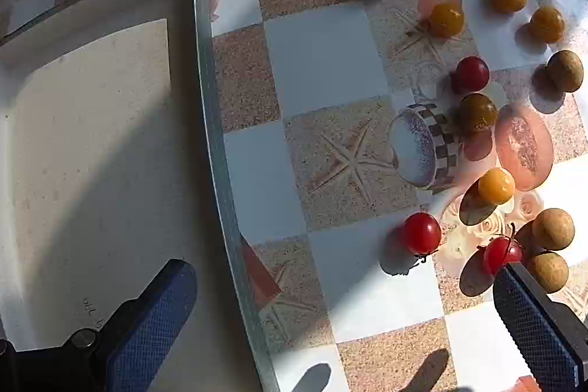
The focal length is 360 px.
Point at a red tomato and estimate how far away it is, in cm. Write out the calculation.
Pixel: (421, 233)
Edge pixels: (401, 234), (441, 234)
Apparent size = 441 - 401 = 40 px
Real size: about 2.1 cm
Distance = focal length * real size / apparent size = 360 * 2.1 / 40 = 18.9 cm
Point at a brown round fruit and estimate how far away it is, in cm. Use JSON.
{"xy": [554, 228], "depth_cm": 17.2}
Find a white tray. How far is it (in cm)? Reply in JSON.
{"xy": [99, 162], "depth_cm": 19.6}
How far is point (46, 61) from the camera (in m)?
0.209
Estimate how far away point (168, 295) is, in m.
0.087
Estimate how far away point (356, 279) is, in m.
0.191
